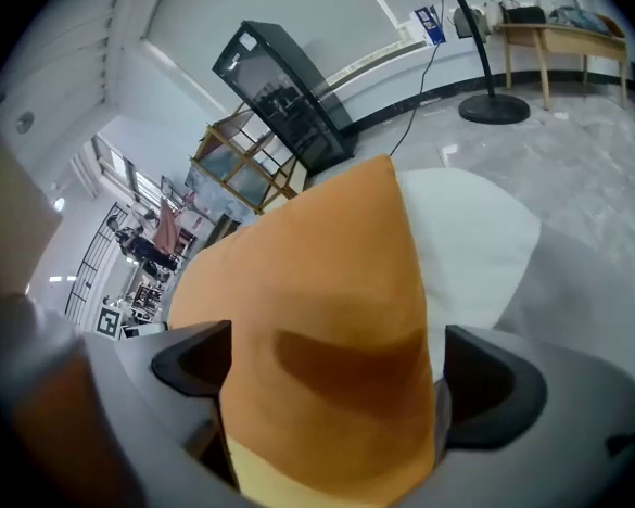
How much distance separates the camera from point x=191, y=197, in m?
1.942 metres.
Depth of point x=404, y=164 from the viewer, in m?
0.633 metres.
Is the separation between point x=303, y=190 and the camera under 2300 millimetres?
Yes.
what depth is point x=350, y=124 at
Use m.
1.081 metres.
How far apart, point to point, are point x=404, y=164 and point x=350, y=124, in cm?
78.5 centimetres.
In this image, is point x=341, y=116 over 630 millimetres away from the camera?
Yes.
